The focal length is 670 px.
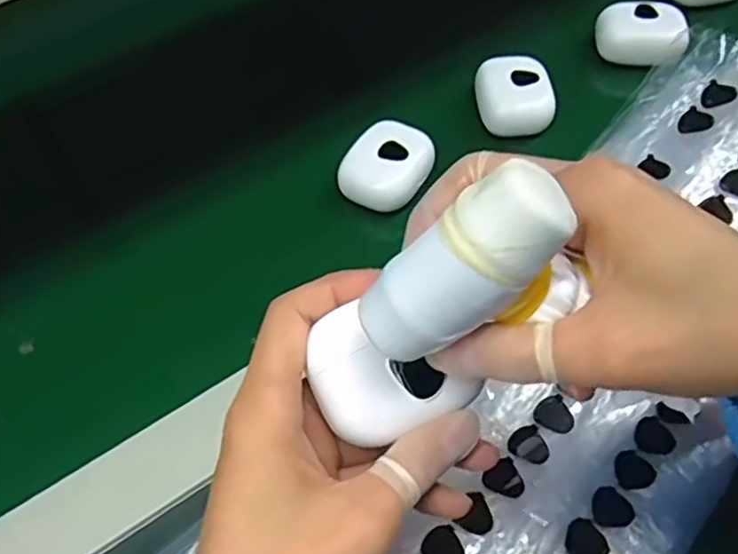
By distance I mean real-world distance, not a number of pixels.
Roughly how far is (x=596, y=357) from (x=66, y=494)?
1.964 ft

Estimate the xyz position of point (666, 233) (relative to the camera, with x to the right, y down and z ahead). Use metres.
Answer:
(0.076, -0.011, 0.170)

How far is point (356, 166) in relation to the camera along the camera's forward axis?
395mm

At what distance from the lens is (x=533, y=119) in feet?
1.383

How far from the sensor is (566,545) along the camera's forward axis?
277 millimetres

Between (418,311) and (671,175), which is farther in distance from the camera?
(671,175)

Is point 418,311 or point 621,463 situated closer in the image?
point 418,311

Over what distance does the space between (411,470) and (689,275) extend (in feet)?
0.311

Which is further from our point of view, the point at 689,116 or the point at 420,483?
the point at 689,116

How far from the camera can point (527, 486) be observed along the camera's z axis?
0.944 feet

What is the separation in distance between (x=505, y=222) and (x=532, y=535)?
0.579 feet

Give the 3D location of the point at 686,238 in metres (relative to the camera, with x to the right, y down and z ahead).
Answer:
(0.081, -0.010, 0.170)

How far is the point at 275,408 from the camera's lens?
0.193 meters

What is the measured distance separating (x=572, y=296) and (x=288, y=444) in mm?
90

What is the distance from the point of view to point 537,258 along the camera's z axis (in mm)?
159

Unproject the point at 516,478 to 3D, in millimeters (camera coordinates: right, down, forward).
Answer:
(64, 87, 289)

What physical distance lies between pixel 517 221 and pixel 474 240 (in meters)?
0.011

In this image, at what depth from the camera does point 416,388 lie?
0.678 feet

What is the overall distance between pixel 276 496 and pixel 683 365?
113 mm

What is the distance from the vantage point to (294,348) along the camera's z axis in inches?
8.20

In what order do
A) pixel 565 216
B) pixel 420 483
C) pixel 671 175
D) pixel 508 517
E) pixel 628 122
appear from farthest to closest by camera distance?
1. pixel 628 122
2. pixel 671 175
3. pixel 508 517
4. pixel 420 483
5. pixel 565 216

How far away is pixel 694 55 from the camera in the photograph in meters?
0.379

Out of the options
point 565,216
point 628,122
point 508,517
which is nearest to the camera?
point 565,216
